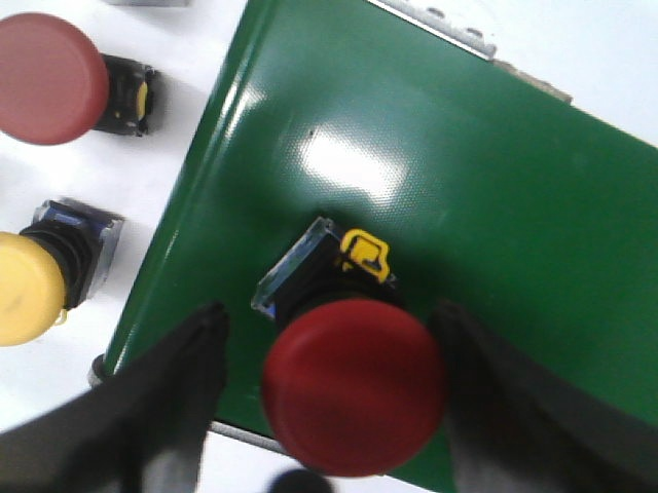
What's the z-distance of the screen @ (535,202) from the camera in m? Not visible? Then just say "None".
None
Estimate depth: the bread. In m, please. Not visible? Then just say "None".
None
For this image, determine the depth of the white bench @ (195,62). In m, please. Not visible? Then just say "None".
0.220
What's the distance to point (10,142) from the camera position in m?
0.220
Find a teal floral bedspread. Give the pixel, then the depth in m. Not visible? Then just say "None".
None
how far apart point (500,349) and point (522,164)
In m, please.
0.094
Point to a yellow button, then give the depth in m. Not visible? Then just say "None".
(27,289), 0.162 meters
